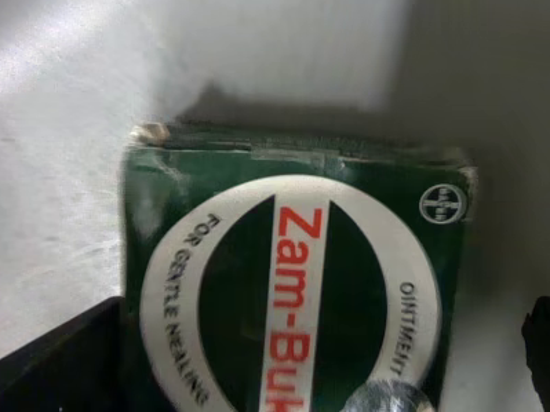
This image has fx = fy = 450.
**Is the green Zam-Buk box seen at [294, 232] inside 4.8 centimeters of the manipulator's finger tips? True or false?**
true

